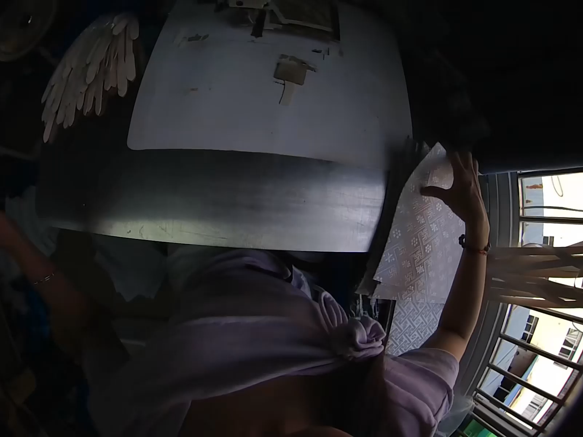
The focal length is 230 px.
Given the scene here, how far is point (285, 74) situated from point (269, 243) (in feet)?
0.926

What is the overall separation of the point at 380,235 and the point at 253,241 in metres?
0.215

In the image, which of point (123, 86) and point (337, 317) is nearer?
point (337, 317)

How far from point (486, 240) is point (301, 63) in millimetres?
433

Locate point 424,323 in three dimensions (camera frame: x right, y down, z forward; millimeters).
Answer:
(348, 272, 461)

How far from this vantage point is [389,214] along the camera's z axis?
366 millimetres

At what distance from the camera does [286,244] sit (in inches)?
13.40

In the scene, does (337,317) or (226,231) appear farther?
(226,231)

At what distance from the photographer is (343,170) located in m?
0.353

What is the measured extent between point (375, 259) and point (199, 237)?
0.292 metres

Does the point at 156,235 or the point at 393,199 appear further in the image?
the point at 393,199

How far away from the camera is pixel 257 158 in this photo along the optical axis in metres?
0.320

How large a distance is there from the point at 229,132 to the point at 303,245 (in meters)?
0.205

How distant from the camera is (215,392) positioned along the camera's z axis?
0.456 feet

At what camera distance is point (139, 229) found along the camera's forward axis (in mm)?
293

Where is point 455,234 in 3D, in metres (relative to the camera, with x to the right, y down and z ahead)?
(0.362, 0.034, 0.397)

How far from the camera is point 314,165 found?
0.342m

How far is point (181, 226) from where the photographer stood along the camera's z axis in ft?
1.006

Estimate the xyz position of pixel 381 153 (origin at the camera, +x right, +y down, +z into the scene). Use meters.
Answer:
(0.162, -0.116, 0.368)

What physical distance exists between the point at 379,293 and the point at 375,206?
0.514 feet

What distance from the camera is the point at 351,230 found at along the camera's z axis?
36.4cm
